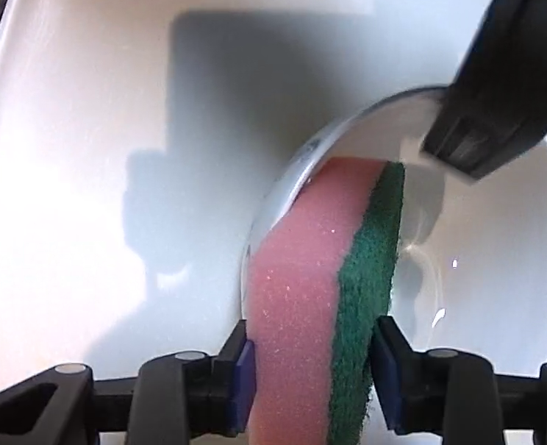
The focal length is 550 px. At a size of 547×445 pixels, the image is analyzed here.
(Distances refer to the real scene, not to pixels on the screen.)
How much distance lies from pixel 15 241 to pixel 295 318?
0.425 ft

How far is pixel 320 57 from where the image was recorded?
0.756 ft

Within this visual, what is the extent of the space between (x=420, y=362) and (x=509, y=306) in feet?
0.517

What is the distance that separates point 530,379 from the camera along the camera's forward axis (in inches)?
3.56

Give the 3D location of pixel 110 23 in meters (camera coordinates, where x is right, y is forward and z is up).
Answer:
(-0.065, 0.199, 0.076)

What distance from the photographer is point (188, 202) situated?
0.218 meters

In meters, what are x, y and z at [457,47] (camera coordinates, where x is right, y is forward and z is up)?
(0.091, 0.256, 0.088)

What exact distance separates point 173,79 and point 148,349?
0.109 m

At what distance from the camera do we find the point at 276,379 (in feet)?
0.408

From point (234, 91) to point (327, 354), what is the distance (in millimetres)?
132

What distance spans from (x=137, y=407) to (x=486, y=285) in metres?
0.205

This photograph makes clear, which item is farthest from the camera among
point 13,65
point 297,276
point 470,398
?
point 13,65

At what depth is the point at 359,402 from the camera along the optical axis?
12.7 cm

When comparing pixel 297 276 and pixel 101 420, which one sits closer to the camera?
pixel 101 420

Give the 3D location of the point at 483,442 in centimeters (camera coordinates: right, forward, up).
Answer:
(2.8, 6.8, -3.1)

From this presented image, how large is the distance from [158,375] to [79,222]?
12.7cm

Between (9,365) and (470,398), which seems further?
(9,365)

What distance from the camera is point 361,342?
0.406 feet

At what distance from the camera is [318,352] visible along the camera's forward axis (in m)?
0.121

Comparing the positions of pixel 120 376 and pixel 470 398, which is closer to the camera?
pixel 470 398

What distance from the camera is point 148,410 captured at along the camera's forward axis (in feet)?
0.264

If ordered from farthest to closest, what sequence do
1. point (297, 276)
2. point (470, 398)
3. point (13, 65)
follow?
point (13, 65) > point (297, 276) > point (470, 398)

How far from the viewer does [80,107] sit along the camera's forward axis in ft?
0.654
